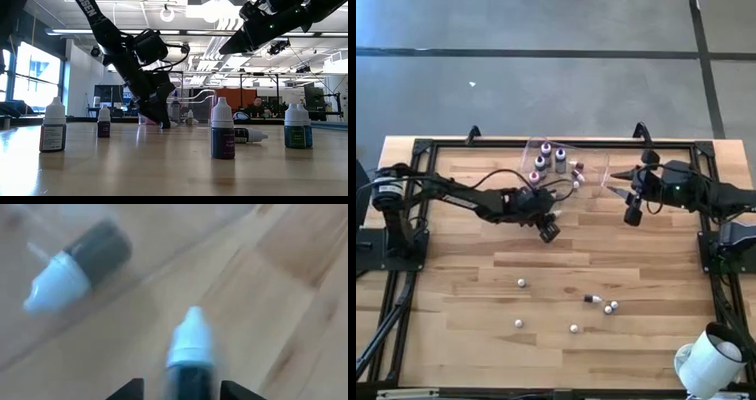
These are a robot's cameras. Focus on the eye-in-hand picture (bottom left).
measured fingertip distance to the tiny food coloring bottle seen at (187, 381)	5 mm
